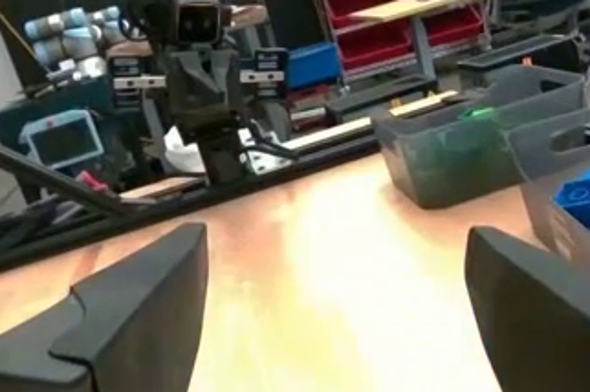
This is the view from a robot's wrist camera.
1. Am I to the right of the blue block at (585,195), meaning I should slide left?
no
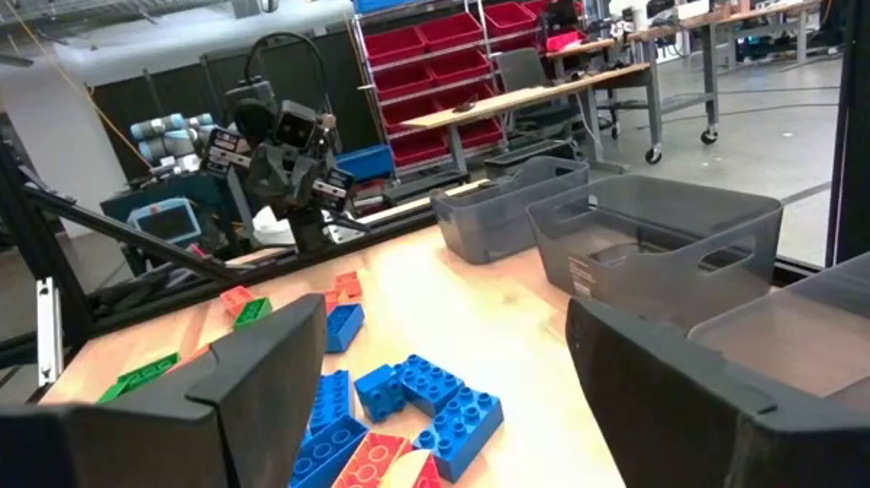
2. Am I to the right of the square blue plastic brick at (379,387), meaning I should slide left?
yes
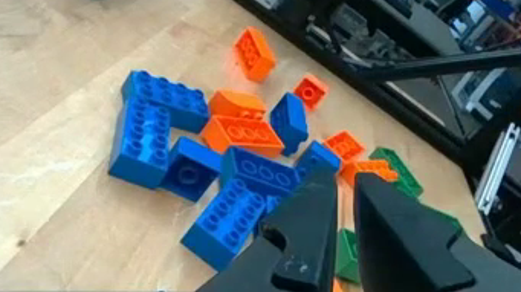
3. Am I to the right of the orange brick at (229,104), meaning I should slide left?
yes
